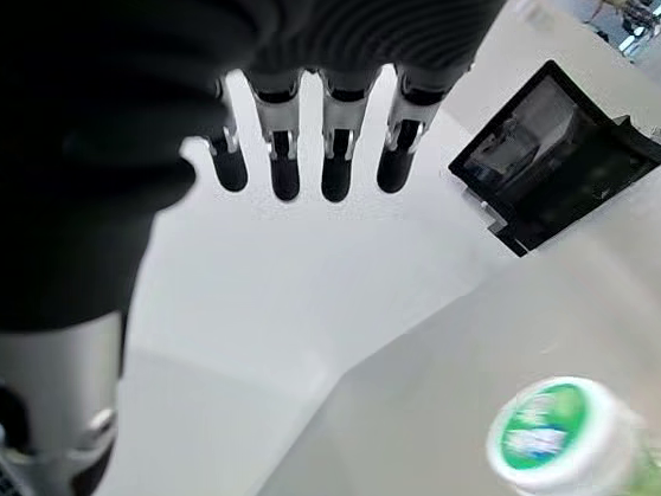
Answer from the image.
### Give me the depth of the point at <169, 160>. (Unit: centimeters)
approx. 5.5 cm

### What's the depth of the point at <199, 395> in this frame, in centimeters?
approx. 54.8 cm

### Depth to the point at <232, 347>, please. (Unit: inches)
approx. 23.4 in

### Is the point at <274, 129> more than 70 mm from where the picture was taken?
yes

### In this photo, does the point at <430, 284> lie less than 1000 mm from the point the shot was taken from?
yes

